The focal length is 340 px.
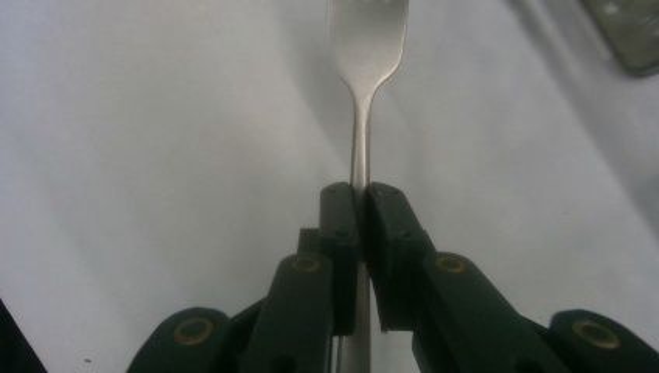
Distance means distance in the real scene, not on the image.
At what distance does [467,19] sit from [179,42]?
4.60 inches

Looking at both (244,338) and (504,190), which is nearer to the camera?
(244,338)

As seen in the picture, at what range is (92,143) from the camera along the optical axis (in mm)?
137

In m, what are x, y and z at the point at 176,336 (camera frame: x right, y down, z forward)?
(-0.025, 0.024, 0.054)

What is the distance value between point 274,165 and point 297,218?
23mm

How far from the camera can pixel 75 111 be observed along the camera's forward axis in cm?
13.7

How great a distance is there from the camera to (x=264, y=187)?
0.137m

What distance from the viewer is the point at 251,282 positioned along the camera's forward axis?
13.8cm

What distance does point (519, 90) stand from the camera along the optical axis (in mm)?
136

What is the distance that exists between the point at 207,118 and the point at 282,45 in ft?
0.139

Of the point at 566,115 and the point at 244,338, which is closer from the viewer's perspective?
the point at 244,338

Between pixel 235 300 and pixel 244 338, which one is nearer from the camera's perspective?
pixel 244 338

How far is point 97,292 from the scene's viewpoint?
0.453ft

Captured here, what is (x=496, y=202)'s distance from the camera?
0.451 feet

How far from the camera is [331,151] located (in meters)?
0.137

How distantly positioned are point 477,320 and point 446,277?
1.2cm

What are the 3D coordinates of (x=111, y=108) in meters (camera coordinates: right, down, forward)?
(-0.089, -0.033, 0.137)
